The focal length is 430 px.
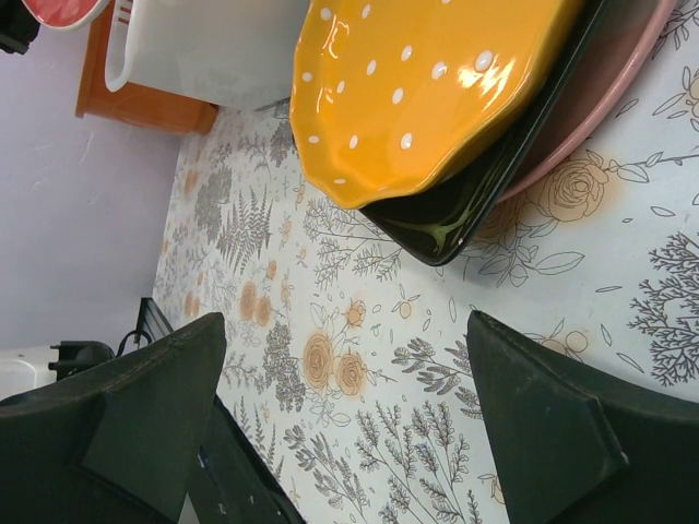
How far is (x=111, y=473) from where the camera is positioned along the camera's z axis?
0.08 meters

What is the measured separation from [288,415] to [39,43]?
2.442ft

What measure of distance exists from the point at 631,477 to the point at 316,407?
0.857ft

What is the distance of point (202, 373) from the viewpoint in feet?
0.41

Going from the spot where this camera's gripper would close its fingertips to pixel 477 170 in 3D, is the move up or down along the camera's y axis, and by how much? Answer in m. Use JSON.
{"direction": "up", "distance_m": 0.060}

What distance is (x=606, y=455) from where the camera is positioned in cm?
6.8

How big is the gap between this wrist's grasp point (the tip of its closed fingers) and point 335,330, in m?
0.15

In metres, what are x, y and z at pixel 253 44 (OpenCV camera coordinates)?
(-0.069, -0.159, 0.305)

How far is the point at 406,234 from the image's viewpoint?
0.666 feet

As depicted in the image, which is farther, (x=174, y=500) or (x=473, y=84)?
(x=473, y=84)

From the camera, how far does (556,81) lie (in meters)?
0.15

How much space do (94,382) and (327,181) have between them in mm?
171

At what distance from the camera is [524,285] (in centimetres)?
18.6

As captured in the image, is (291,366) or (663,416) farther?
(291,366)

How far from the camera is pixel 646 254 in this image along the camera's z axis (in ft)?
0.49

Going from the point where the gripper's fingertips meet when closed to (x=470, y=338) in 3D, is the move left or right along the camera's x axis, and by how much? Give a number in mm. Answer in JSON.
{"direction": "right", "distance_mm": 42}

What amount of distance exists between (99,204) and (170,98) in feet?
1.05

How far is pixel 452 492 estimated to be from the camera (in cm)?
20.1

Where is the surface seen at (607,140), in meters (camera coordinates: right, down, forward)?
(0.100, -0.049, 0.165)

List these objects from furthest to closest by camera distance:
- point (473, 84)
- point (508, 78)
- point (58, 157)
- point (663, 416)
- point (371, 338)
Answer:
point (58, 157), point (371, 338), point (473, 84), point (508, 78), point (663, 416)

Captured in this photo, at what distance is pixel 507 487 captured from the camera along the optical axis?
0.365ft

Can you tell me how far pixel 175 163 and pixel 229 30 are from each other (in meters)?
0.60

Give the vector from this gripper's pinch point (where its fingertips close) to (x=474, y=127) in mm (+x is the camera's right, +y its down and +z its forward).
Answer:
(48, -71, 10)

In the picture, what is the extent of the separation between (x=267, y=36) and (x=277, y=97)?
0.300 ft

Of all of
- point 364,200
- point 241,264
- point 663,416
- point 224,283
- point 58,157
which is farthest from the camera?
point 58,157

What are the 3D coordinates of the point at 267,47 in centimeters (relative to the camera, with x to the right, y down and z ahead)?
(-6.0, -15.9, 30.9)

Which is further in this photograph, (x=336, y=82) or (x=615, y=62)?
(x=336, y=82)
